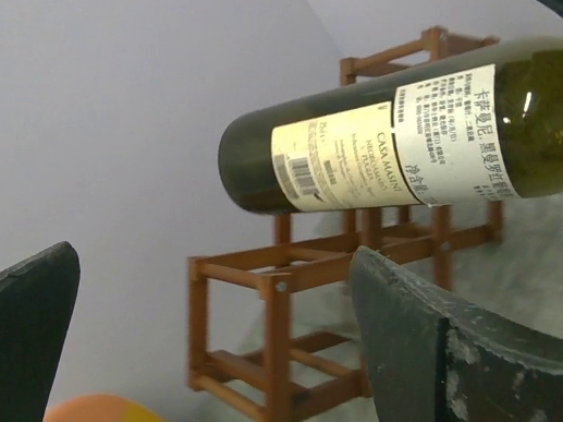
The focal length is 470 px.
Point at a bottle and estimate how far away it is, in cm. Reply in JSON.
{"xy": [488, 125], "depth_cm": 20.2}
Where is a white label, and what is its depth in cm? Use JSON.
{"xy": [353, 161], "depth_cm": 24.7}
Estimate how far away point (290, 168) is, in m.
0.27
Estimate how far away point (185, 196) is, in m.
0.67
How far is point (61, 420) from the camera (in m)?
0.40
